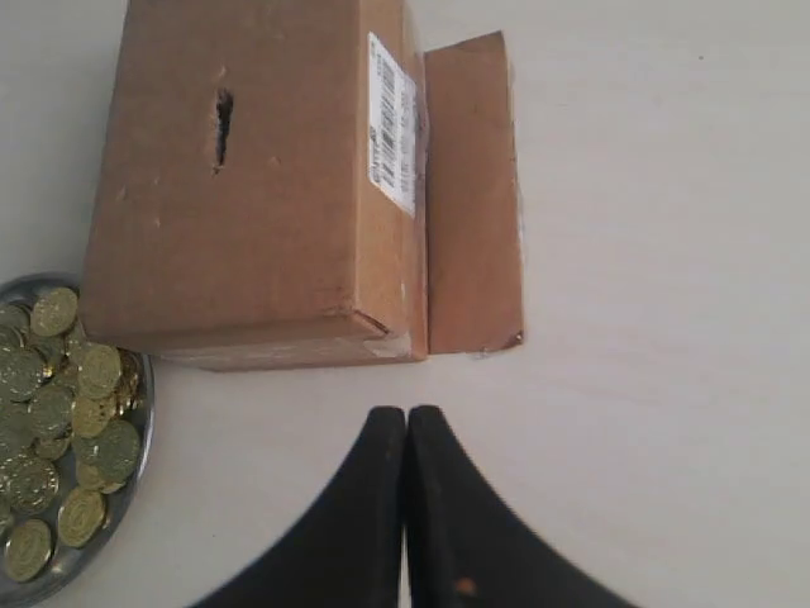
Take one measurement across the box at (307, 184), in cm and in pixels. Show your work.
True size ≈ 21.0 cm
Edges: (99, 184), (515, 184)
Size in the image = 515 − 99 = 416 px
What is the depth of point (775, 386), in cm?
27.9
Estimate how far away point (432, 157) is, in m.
0.365
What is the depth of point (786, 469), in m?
0.268
